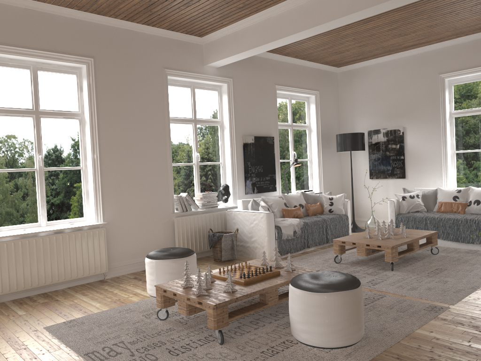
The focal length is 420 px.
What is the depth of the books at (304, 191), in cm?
754.3
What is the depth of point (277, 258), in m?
3.784
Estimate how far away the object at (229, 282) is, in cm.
314.9
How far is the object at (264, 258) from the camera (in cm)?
396.9
